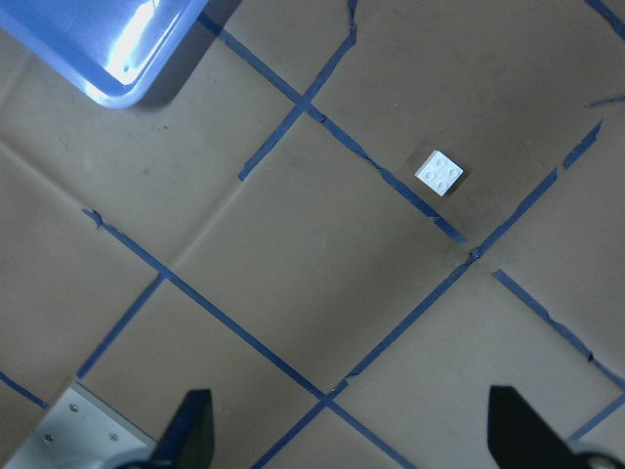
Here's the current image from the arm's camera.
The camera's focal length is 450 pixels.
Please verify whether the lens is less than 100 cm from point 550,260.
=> yes
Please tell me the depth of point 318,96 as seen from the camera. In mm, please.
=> It's about 450 mm away.
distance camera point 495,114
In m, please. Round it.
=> About 0.44 m.
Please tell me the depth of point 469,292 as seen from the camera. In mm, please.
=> Looks like 487 mm.
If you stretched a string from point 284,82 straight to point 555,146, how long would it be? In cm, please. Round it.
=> roughly 27 cm
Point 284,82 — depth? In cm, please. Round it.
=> Close to 45 cm.
